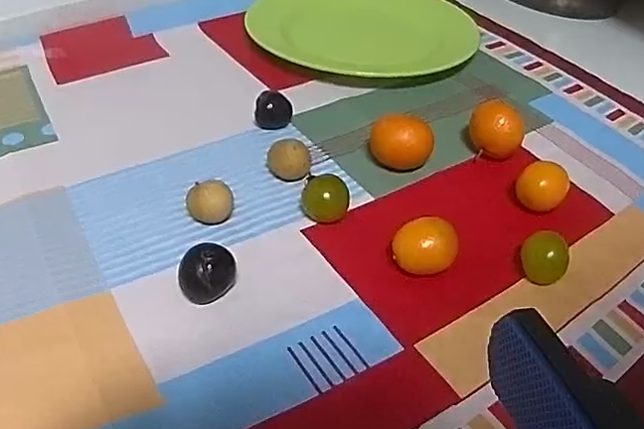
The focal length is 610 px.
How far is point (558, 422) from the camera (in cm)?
7.6
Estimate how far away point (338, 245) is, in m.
0.342
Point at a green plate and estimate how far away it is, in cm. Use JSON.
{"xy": [335, 27], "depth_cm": 58.6}
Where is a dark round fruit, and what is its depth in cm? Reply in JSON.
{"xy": [208, 269], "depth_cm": 29.9}
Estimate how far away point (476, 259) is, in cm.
32.5
